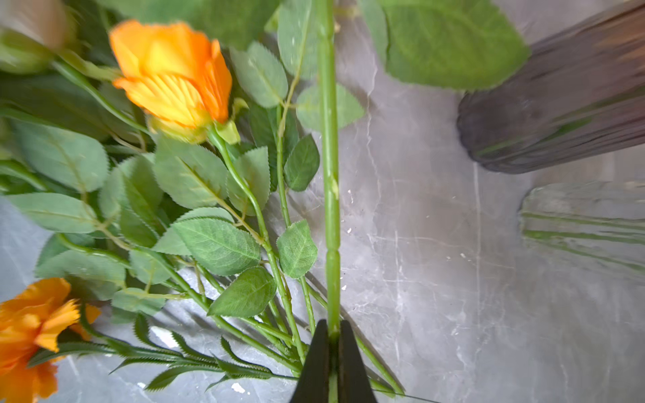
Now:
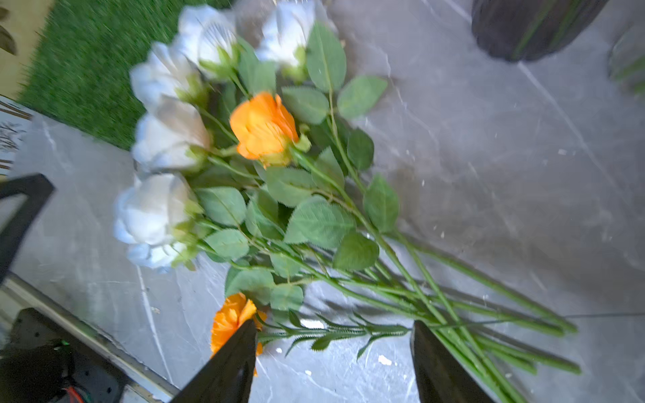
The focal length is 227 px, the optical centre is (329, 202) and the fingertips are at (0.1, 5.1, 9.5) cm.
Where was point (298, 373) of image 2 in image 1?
[126, 383]
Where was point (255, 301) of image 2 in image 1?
[87, 295]
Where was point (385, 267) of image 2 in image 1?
[275, 301]
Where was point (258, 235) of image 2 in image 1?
[115, 222]
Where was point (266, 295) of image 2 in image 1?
[107, 290]
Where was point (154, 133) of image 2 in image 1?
out of view
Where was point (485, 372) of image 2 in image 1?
out of view
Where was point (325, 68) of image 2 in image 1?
[302, 42]
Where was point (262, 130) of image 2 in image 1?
[167, 86]
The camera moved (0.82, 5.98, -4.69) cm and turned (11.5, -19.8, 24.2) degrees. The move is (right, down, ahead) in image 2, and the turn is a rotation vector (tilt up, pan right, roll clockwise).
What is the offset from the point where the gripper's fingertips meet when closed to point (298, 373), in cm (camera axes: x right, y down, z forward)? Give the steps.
Same point in image 1: (126, 383)
Lens distortion: small
Without the rotation = (126, 383) rotated by (-11.5, 19.8, -24.2) degrees = (304, 487)
Disparity in y = 487 - 373 = 114 px
Pixels from centre = 487 - 202 = 285 px
Depth = (focal length * move down - pixels from centre * move ahead) / disparity = (227 * 5.98 - 285 * (-4.69)) / 114 = (1357.46 - (-1336.65)) / 114 = 2694.11 / 114 = 23.6 cm
Right of the camera ≈ -3.3 cm
Down from the camera ≈ 16.6 cm
From the fingertips = (right, down, depth) - fingertips = (-3.3, 16.6, 23.6) - (0.1, 5.1, 9.5) = (-3.4, 11.5, 14.1) cm
Would the fingertips close on that exact spot? no
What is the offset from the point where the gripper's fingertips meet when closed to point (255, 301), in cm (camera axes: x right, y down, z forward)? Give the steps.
Same point in image 1: (87, 295)
Lens distortion: small
Without the rotation = (87, 295) rotated by (-11.5, 19.8, -24.2) degrees = (249, 394)
Disparity in y = 394 - 301 = 93 px
Pixels from centre = 394 - 202 = 192 px
Depth = (focal length * move down - pixels from centre * move ahead) / disparity = (227 * 5.98 - 192 * (-4.69)) / 93 = (1357.46 - (-900.48)) / 93 = 2257.94 / 93 = 24.3 cm
Right of the camera ≈ -7.9 cm
Down from the camera ≈ 9.9 cm
From the fingertips = (right, down, depth) - fingertips = (-7.9, 9.9, 24.3) - (0.1, 5.1, 9.5) = (-8.0, 4.8, 14.8) cm
Would the fingertips close on that exact spot? no
